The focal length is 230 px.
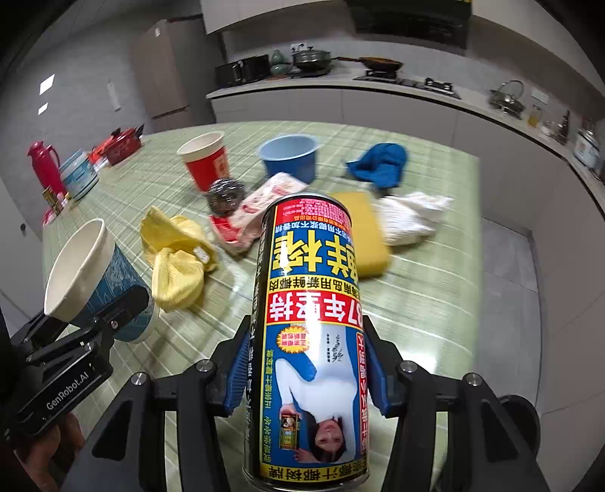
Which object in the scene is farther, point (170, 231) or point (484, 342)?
point (484, 342)

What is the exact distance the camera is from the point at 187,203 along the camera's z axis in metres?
0.320

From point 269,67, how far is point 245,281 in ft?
7.687

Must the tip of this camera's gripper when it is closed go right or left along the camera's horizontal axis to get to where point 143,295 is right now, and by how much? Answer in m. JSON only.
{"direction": "left", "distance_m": 0.102}

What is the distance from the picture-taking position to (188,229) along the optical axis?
0.202 meters

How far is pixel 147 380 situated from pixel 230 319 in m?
0.133

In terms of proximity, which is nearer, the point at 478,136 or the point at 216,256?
the point at 216,256

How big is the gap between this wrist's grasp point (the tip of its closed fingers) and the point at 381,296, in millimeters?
88

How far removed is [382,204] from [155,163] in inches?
22.36

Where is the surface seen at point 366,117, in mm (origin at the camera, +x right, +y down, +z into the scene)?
(416, -971, 1313)

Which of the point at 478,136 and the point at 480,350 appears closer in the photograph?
the point at 480,350

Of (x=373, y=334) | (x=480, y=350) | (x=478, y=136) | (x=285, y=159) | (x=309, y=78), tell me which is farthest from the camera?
(x=309, y=78)

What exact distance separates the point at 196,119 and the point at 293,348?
2.458m

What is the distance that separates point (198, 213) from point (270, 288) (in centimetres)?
25.8

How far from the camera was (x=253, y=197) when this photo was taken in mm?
253

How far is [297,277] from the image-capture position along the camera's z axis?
0.299 feet

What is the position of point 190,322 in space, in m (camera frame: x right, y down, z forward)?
(-0.106, 0.057, 0.193)

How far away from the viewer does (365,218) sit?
219 mm

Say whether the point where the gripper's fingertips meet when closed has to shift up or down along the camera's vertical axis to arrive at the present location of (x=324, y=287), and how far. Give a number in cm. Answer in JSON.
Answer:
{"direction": "up", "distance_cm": 2.6}

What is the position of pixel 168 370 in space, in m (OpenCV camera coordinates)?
(-0.120, 0.097, 0.163)

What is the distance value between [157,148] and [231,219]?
611 mm

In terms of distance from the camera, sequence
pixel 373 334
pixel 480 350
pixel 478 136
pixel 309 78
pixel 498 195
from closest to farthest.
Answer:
pixel 373 334, pixel 480 350, pixel 478 136, pixel 498 195, pixel 309 78

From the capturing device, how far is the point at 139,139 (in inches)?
26.08

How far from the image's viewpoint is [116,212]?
0.358 metres

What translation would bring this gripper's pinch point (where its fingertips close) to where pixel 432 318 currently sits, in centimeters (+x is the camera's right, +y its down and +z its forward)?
(10.6, 1.1, 3.9)

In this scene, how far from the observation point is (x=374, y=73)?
47.82 inches

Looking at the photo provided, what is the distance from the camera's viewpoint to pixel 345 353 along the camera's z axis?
77 millimetres
